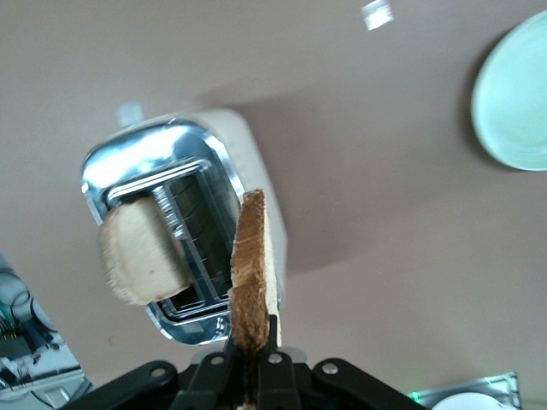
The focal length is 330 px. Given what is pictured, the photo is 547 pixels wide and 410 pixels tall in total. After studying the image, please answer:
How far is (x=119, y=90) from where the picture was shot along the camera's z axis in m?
0.461

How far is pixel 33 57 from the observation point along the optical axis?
17.75 inches

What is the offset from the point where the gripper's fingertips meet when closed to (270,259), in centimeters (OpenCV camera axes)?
(0.7, -3.7, 0.4)

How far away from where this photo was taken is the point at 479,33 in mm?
418

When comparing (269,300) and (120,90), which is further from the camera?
(120,90)

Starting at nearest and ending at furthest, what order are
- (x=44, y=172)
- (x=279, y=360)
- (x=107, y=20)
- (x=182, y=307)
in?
(x=279, y=360), (x=182, y=307), (x=107, y=20), (x=44, y=172)

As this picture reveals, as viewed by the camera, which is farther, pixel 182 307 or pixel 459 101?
pixel 459 101

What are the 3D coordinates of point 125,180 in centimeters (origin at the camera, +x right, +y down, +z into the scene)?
(-14.2, -2.6, 31.0)

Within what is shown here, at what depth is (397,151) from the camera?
1.550 ft

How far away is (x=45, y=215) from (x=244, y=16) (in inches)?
17.12

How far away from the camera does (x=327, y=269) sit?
1.775ft

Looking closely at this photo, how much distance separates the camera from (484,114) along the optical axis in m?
0.437

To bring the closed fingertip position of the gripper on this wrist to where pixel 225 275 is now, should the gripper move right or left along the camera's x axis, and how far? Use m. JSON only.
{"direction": "left", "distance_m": 0.044}

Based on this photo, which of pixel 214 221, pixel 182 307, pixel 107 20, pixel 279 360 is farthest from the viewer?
pixel 107 20

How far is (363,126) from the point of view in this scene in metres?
0.463

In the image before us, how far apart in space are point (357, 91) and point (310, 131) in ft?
0.270

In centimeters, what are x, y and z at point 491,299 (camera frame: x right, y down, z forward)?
(35.8, 15.1, 54.7)

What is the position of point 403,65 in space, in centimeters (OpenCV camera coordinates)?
(16.8, -18.9, 43.4)

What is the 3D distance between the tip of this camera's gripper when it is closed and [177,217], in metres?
0.187

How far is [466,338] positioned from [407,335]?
103 millimetres

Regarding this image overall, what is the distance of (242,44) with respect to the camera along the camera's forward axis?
0.435 m

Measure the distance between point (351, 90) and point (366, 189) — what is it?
142 millimetres

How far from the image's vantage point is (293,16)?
16.58 inches

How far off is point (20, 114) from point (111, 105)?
0.139 meters

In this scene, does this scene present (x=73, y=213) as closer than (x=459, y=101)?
No

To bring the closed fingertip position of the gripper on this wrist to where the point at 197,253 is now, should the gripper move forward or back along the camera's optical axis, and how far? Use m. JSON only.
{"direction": "forward", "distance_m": 0.172}

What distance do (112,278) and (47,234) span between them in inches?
13.78
